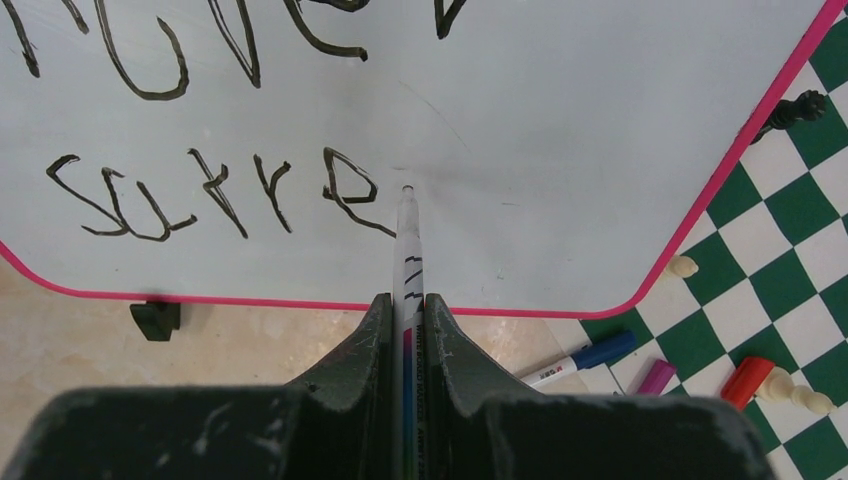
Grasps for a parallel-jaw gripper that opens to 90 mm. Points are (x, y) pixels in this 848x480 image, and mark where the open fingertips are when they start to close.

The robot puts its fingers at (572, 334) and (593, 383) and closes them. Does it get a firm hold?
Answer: Yes

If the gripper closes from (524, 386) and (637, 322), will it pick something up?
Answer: Yes

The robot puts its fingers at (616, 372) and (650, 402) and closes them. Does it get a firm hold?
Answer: No

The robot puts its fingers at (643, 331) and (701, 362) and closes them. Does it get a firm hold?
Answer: No

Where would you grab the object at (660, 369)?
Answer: [[639, 357], [673, 387]]

